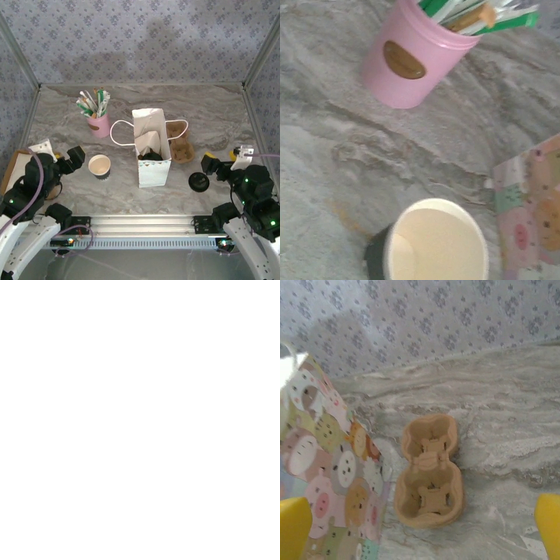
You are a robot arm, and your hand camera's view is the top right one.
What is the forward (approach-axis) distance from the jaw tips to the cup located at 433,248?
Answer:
14 centimeters.
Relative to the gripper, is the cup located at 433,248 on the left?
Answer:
No.
